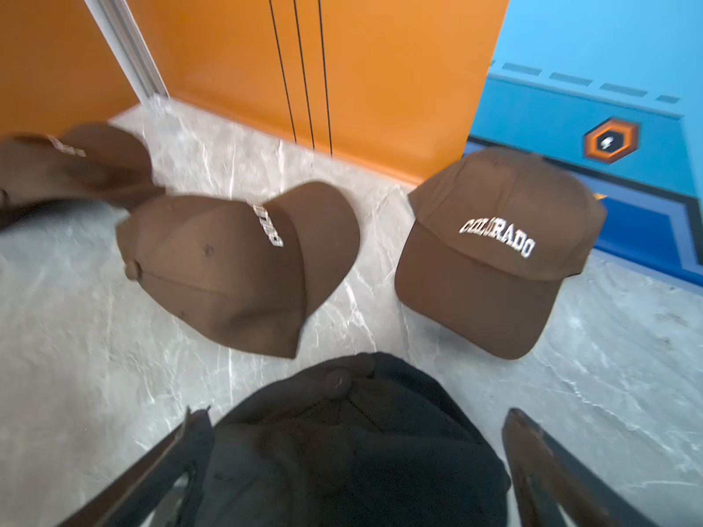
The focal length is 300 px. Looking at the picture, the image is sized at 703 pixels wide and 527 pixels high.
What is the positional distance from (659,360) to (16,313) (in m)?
0.646

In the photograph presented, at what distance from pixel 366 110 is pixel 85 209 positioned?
398mm

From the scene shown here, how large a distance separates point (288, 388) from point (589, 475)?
142 millimetres

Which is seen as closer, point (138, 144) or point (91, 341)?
point (91, 341)

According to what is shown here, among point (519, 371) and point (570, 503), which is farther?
point (519, 371)

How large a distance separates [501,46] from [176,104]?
0.551 meters

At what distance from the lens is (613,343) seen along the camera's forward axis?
287mm

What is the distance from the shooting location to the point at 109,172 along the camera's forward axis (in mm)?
361

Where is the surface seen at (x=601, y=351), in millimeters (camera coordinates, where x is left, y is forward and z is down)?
(-242, 282, 79)

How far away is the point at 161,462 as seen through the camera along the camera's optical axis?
0.074 meters

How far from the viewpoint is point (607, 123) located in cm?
28.2

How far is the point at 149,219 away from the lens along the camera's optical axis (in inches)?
10.27

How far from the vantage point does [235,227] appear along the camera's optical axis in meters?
0.262

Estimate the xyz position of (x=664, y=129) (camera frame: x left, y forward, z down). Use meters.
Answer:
(-0.290, 0.265, -0.115)

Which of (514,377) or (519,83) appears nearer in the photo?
(514,377)

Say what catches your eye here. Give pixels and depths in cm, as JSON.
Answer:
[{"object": "black crown", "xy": [356, 455], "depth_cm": 10.0}]

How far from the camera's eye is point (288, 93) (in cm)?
44.8

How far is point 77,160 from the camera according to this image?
33.3 centimetres
